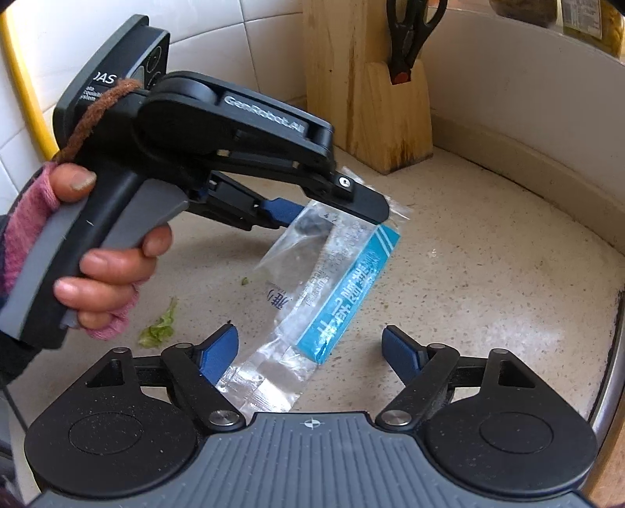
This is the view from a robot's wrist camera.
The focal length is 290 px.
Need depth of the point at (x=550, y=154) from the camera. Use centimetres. About 20.1 centimetres from the camera.
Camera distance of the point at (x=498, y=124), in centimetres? Approximately 23.3 centimetres.
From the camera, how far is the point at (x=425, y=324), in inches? It's about 6.6 inches away.
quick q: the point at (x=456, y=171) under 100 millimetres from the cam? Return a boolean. False
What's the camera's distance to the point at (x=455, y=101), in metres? The point at (x=455, y=101) sits about 0.258 metres away.
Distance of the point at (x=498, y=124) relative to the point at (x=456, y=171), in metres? Roughly 0.074 metres.
